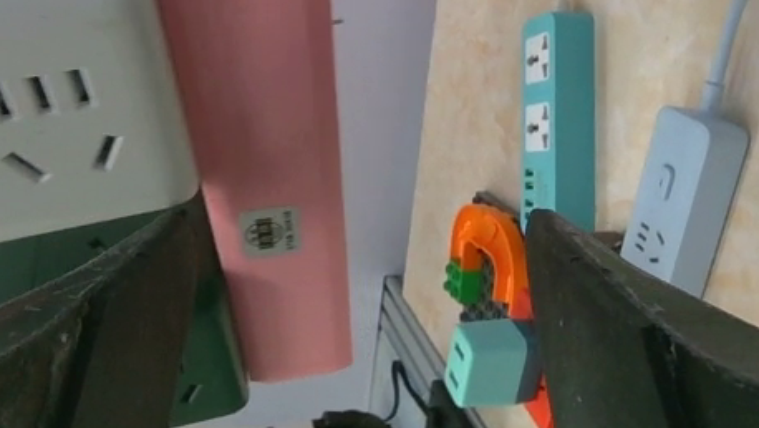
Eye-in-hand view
The plug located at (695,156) is not as close as the teal power strip to which side edge of the photo, left or right? Answer in JSON.
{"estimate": "left"}
A gripper sweeps horizontally across the image from the left edge to the right edge. Which does it pass first, the teal power strip or the plug? Answer in JSON.
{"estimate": "the teal power strip"}
Printing this photo line by line beginning at the top, would the plug start printing earlier than the teal power strip? Answer in JSON.
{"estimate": "no"}
